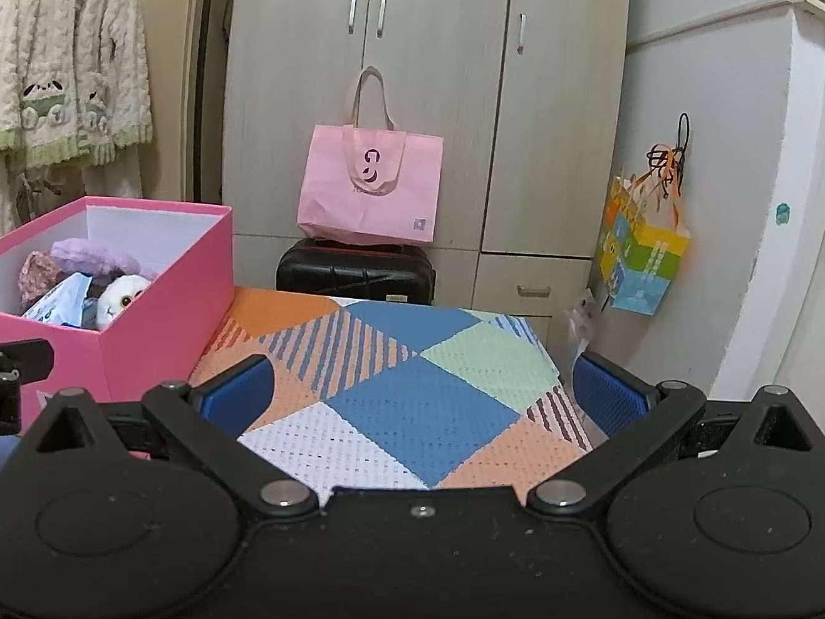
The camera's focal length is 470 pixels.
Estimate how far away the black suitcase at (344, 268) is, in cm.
105.7
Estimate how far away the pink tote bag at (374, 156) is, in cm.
110.6
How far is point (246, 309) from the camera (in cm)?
49.4
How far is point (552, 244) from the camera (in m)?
1.277
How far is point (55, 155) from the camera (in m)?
0.802
